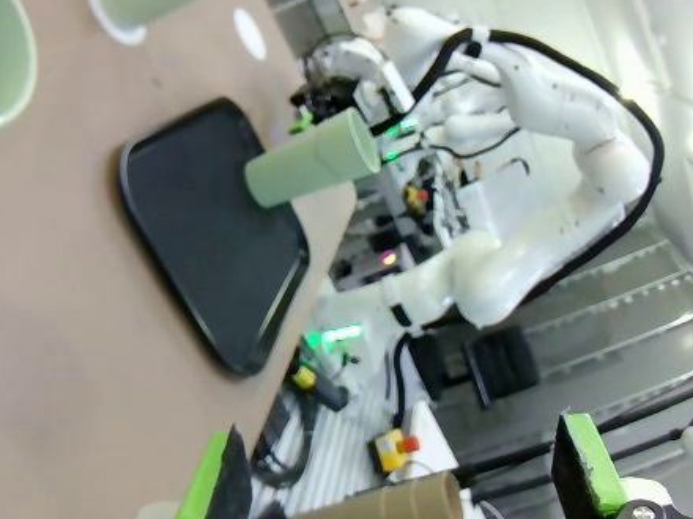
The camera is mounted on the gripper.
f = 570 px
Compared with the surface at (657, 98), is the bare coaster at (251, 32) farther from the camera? No
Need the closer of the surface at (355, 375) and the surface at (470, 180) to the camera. The surface at (355, 375)
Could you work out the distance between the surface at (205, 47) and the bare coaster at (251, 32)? 0.7 ft
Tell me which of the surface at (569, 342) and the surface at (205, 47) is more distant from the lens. The surface at (569, 342)
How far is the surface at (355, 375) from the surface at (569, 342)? 10.1 ft
